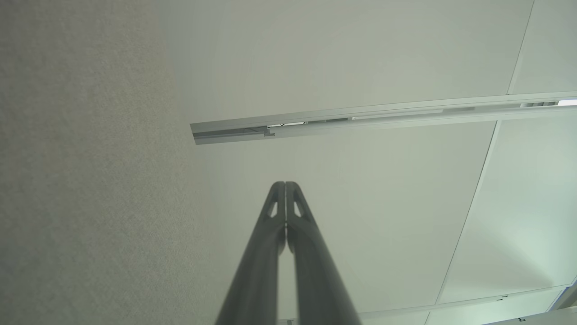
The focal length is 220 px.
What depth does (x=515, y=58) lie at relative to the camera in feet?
2.111

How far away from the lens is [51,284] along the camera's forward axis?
124mm

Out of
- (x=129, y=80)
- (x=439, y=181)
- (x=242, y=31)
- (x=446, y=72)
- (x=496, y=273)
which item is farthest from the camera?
(x=496, y=273)

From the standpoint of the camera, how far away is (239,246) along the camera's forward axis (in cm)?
88.4

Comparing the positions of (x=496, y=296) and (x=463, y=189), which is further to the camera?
(x=496, y=296)

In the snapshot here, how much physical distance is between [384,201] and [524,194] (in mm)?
615

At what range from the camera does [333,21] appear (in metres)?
0.577

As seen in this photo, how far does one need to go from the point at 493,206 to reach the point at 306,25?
1.015 metres

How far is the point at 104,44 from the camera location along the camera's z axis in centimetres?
18.5

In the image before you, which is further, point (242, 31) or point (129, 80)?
point (242, 31)

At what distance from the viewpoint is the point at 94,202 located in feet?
0.528

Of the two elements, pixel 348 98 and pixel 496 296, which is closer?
pixel 348 98

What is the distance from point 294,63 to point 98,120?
0.541m

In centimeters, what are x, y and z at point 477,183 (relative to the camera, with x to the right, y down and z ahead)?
(72.3, 5.2, 83.0)

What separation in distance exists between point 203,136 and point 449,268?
1.223m

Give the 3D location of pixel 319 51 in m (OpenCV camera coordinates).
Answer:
(0.082, -0.327, 0.606)

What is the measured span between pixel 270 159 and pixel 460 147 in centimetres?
66.3

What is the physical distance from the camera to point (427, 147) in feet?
2.477

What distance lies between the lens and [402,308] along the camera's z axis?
3.681 ft

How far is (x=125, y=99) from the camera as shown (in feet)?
0.677

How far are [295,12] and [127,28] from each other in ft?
1.539

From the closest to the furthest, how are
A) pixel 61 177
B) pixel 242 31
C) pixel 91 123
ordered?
pixel 61 177 → pixel 91 123 → pixel 242 31

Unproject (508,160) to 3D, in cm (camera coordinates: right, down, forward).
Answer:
(82.3, -3.7, 80.2)
